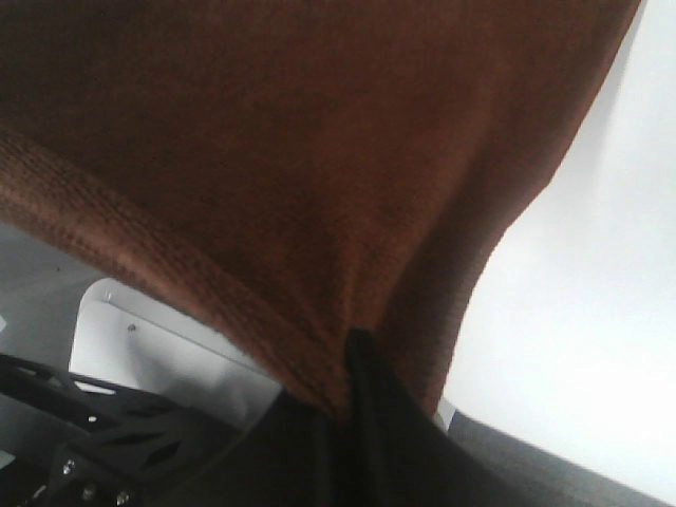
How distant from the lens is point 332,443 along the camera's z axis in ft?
0.255

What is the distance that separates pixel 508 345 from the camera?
1.062ft

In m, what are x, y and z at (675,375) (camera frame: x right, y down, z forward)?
(0.187, 0.078, 0.295)

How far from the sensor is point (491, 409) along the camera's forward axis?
0.337 m

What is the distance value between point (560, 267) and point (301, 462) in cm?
27.0

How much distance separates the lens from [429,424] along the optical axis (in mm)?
81

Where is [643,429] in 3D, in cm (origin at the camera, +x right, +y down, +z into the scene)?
(17.5, 11.1, 30.6)

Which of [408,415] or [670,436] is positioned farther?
[670,436]

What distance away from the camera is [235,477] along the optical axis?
65mm

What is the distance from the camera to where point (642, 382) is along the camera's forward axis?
0.302 metres

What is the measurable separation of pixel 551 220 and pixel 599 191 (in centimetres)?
2.8

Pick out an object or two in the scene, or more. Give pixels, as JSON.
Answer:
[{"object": "towel", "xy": [296, 168]}]

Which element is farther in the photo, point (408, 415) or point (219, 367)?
point (219, 367)

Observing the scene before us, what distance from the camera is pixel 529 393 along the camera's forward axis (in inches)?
12.82

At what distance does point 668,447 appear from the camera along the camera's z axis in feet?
0.995

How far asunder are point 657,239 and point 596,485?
6.13 inches

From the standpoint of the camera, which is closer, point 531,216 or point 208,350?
point 531,216

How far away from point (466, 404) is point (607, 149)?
0.176m
